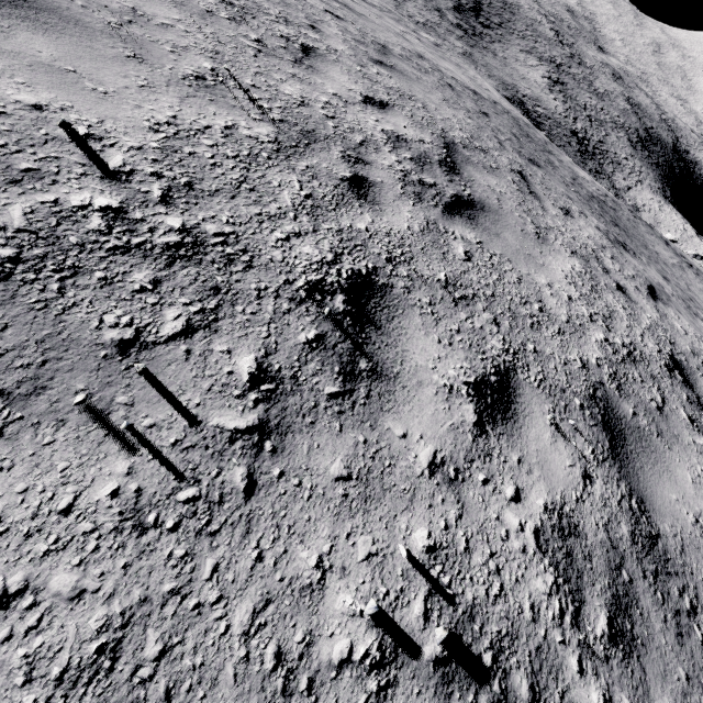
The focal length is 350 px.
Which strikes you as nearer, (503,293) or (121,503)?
(121,503)

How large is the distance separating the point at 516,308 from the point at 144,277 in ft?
8.99

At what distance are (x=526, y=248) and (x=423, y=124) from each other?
2393mm

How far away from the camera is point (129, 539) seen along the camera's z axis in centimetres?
106

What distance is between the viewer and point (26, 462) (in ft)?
3.43

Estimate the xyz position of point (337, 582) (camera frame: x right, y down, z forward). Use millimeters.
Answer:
(-49, 827, 1258)

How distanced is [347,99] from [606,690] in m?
5.15

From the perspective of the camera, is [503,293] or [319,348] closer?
[319,348]

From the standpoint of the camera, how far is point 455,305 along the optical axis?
2576mm

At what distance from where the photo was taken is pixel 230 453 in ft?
4.34

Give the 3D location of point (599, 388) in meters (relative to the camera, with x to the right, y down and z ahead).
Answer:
(2.04, 0.30, 2.89)

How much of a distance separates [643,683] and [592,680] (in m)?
0.33

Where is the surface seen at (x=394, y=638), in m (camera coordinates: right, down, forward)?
(0.15, 1.02, 1.25)

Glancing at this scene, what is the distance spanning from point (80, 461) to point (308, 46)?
212 inches

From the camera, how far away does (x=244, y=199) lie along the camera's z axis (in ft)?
6.98

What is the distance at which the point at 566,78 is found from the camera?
6475 cm

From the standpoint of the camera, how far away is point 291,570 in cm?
121

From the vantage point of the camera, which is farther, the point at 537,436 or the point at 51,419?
the point at 537,436

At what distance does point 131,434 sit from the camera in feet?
3.96

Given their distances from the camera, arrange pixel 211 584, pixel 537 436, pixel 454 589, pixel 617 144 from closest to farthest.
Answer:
pixel 211 584 < pixel 454 589 < pixel 537 436 < pixel 617 144

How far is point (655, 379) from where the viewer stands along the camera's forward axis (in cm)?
351

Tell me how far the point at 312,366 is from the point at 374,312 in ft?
2.01

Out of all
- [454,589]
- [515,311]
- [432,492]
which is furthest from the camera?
[515,311]
